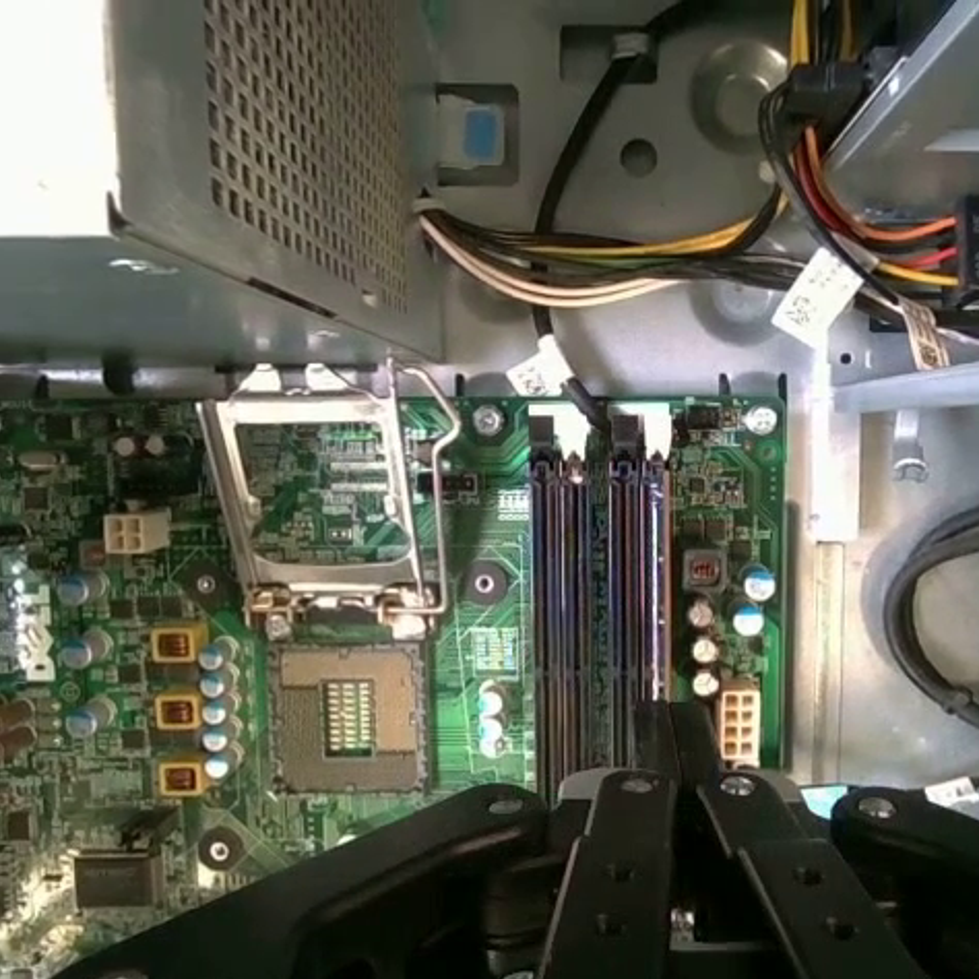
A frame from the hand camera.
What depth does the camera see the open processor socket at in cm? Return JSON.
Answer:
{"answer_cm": 22.1}
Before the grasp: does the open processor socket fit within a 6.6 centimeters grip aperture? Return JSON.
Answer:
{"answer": true}
